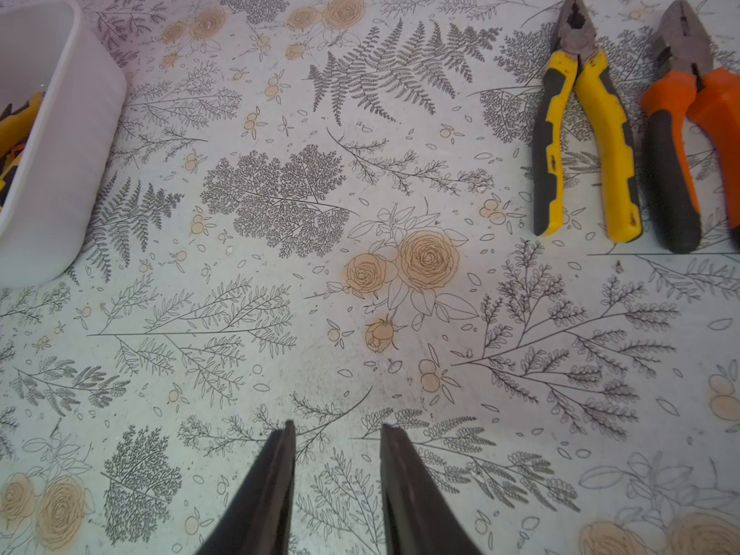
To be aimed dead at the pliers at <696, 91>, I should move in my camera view up.
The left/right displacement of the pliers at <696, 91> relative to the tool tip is 21.8cm to the right.
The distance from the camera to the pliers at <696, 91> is 18.7cm.
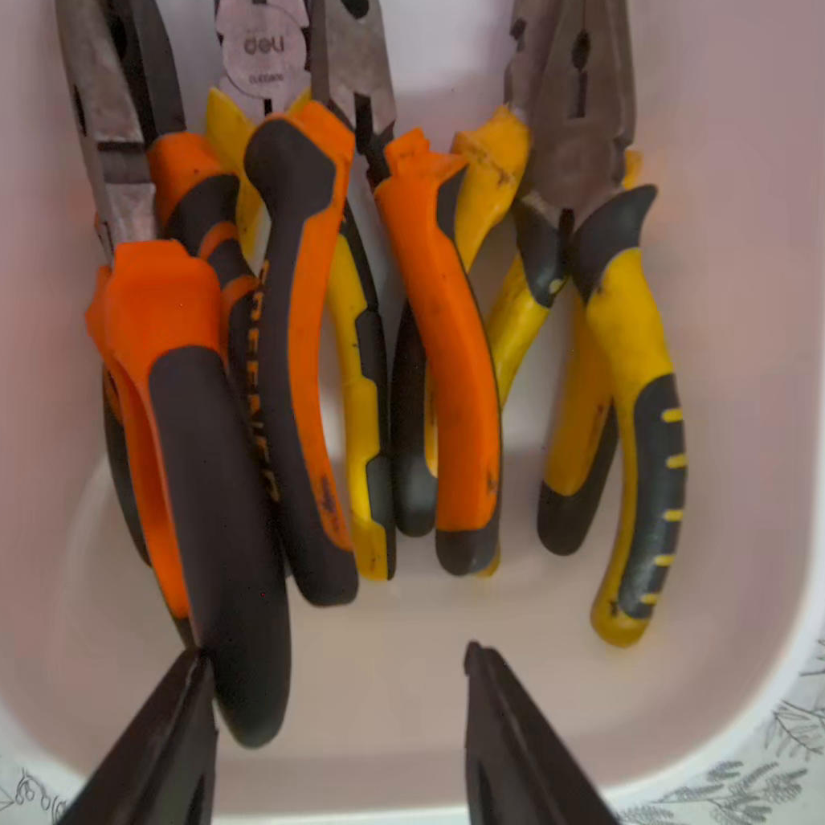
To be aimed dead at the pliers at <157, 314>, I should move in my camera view up.
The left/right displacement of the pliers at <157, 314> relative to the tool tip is 3.5cm to the left.
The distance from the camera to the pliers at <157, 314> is 9.4cm.
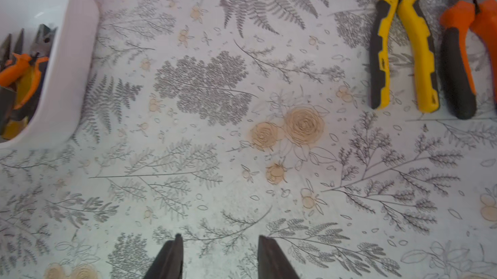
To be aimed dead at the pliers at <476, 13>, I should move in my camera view up.
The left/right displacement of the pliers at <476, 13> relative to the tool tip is 24.4cm to the right.
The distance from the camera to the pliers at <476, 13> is 21.4cm.
